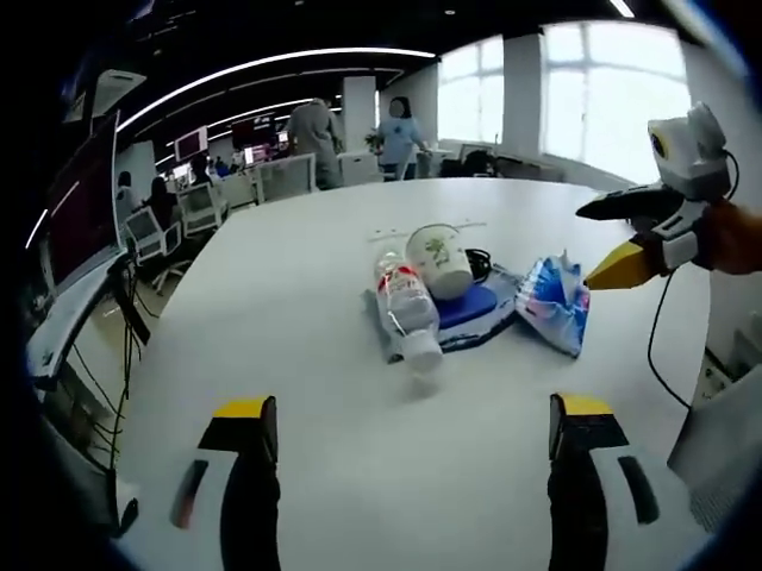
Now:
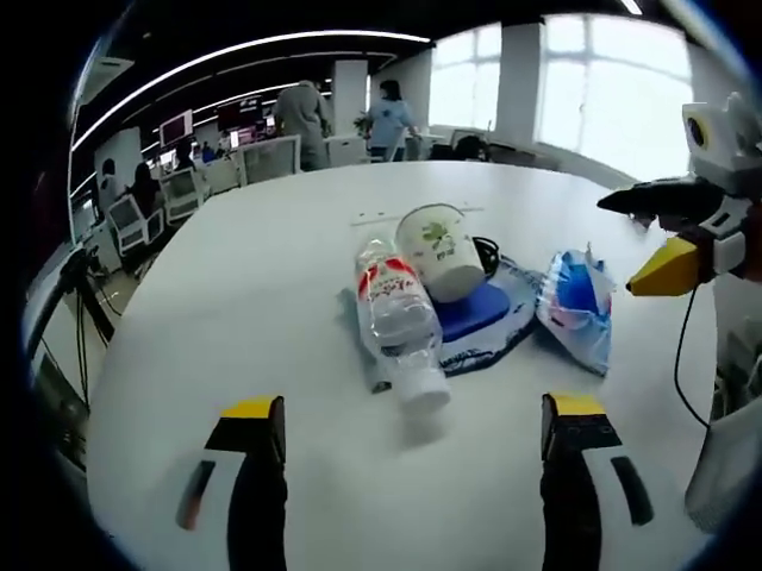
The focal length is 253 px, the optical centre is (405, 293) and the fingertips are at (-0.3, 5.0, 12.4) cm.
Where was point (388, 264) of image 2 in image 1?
[400, 270]
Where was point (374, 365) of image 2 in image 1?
[390, 342]
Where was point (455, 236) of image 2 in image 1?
[450, 248]
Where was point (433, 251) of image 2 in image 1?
[434, 260]
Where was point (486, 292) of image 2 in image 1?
[478, 292]
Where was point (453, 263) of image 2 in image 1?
[447, 269]
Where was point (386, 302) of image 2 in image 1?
[398, 298]
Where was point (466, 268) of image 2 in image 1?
[457, 272]
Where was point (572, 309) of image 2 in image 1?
[541, 301]
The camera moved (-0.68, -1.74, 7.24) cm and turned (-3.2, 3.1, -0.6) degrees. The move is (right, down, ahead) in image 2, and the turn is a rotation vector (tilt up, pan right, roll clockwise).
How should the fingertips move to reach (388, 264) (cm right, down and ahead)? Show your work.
Same point in image 1: (400, 270)
Lens distortion: small
With the camera's turn undone = (400, 270) rotated by (3.2, -3.1, 0.6) degrees = (387, 255)
Disparity in y = 255 - 264 = -9 px, too small to triangulate
Depth ~ 19.7 cm
Right of the camera = (x - centre x) * depth / focal length = (388 - 405) * 19.7 / 253 = -1.3 cm
Down from the camera = (y - centre y) * depth / focal length = (264 - 293) * 19.7 / 253 = -2.3 cm
From the fingertips = (right, down, depth) - fingertips = (-1.3, -2.3, 19.7) - (-0.3, 5.0, 12.4) = (-1.0, -7.3, 7.3) cm
If I closed now, would that point be between the fingertips? no
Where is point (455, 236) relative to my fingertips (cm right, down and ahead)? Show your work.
Same point in image 1: (450, 248)
Lens distortion: small
With the camera's turn undone = (450, 248) rotated by (3.2, -3.1, 0.6) degrees = (437, 234)
Disparity in x = 437 - 455 = -18 px
Pixels from centre = 437 - 405 = 32 px
Depth = (focal length * move right - pixels from centre * move ahead) / disparity = (253 * (-0.68) - 32 * 7.24) / (-18) = (-172.04 - 231.68) / (-18) = -403.72 / (-18) = 22.4 cm
Right of the camera ~ 4.6 cm
Down from the camera ~ -5.3 cm
From the fingertips = (right, down, depth) - fingertips = (4.6, -5.3, 22.4) - (-0.3, 5.0, 12.4) = (4.9, -10.3, 10.0) cm
If I closed now, would that point be between the fingertips? no
